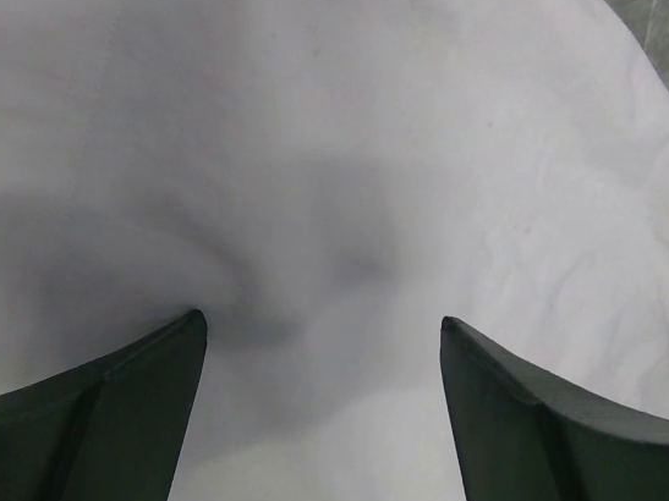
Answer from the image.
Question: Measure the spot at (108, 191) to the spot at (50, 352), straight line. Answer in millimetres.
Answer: Approx. 48 millimetres

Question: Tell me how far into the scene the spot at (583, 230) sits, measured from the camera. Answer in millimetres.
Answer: Approx. 250 millimetres

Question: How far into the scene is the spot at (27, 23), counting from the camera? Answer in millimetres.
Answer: Approx. 108 millimetres

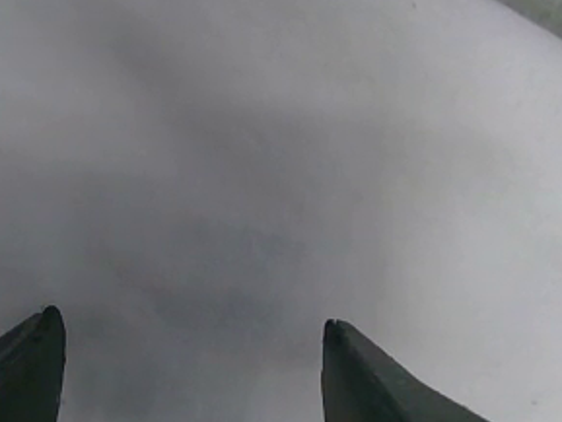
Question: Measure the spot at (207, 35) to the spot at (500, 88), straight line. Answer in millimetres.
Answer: Approx. 65 millimetres

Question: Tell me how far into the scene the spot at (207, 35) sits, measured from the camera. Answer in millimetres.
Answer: Approx. 147 millimetres

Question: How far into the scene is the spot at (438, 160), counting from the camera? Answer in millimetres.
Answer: Approx. 173 millimetres

